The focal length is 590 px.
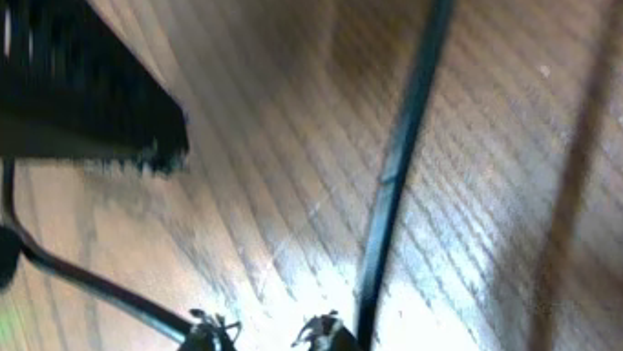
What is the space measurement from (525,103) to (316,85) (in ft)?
0.17

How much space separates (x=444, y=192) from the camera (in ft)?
0.46

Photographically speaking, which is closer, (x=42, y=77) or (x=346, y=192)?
(x=42, y=77)

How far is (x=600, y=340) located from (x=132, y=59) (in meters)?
0.11

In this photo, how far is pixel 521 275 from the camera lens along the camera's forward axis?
130mm

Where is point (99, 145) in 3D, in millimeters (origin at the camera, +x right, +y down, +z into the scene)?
(-36, -5, 97)

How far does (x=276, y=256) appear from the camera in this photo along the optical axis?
163 mm

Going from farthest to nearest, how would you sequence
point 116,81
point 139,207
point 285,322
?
point 139,207
point 285,322
point 116,81

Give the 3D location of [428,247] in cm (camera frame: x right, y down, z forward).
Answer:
(2.7, 1.7, 14.1)

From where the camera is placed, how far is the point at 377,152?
0.489 ft

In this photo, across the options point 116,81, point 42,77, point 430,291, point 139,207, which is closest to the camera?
point 42,77

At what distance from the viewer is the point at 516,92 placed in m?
0.13

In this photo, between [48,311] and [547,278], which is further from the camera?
[48,311]

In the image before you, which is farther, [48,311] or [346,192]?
[48,311]

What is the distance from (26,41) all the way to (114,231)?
109 mm

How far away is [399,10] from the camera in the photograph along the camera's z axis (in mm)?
148

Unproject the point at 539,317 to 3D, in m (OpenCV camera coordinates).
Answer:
(0.047, 0.029, 0.128)

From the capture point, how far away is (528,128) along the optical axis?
0.430 ft

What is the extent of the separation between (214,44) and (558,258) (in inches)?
4.39

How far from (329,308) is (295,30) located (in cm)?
7.5

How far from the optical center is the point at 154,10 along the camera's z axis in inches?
7.67

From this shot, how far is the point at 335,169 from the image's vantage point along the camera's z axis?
6.09 inches

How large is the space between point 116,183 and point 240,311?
67mm
